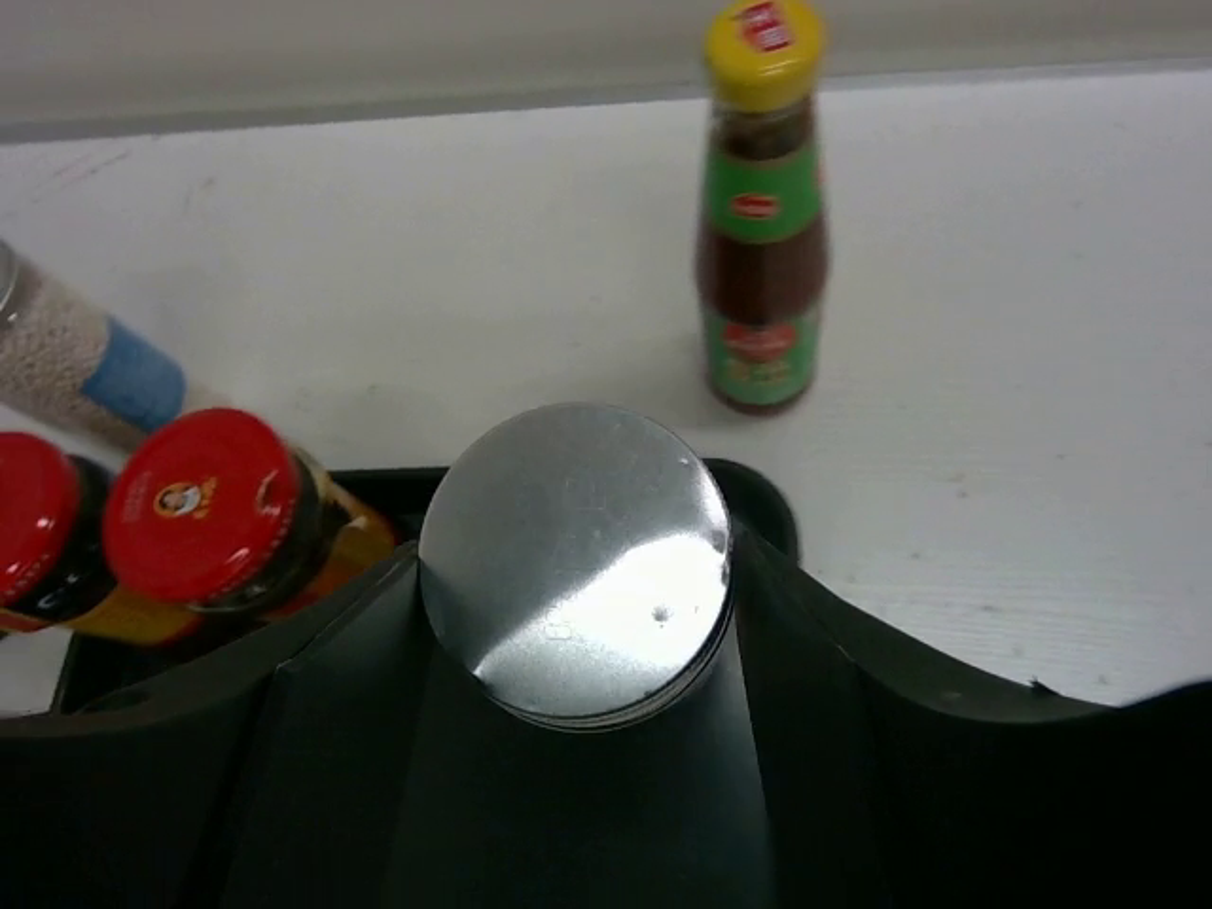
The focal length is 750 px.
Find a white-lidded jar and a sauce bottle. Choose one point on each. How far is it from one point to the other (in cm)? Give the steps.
White-lidded jar: pixel (78, 370), depth ≈ 31.9 cm
Sauce bottle: pixel (764, 241), depth ≈ 24.7 cm
Offset across the image ≈ 28.4 cm
Depth offset = 31.9 - 24.7 = 7.2 cm
Distance = sqrt(offset across the image^2 + depth offset^2) = sqrt(28.4^2 + 7.2^2) = 29.3 cm
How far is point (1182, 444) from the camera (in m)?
0.322
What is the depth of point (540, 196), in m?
0.440
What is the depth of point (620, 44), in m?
0.464
